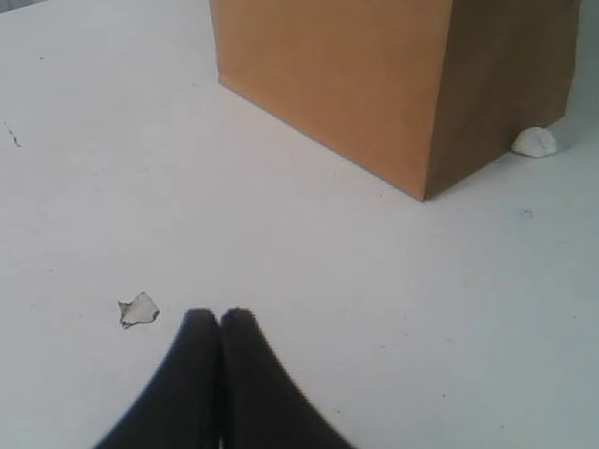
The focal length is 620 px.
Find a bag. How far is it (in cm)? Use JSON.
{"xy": [349, 42], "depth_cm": 34.6}
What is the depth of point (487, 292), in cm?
30.6
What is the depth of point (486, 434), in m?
0.248
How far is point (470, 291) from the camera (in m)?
0.308
